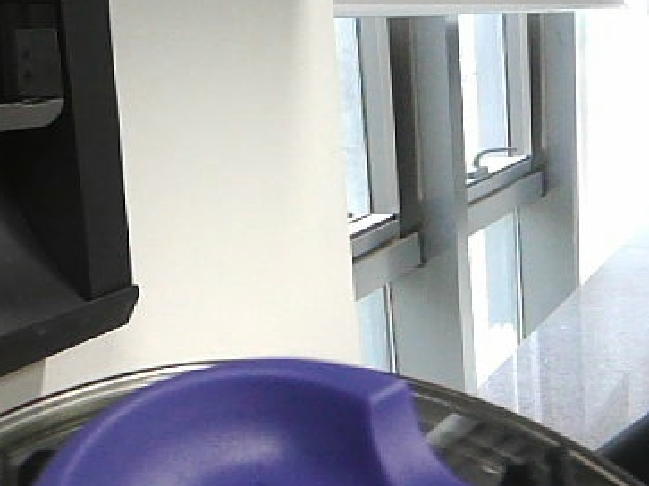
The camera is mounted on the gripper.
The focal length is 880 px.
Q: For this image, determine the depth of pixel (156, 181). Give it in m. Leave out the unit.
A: 0.605
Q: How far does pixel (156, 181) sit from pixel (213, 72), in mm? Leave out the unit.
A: 103
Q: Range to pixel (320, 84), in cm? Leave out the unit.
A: 78.6
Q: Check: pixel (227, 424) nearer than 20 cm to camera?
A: yes
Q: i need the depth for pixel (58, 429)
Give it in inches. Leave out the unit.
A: 7.4
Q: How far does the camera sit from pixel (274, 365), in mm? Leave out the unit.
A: 117
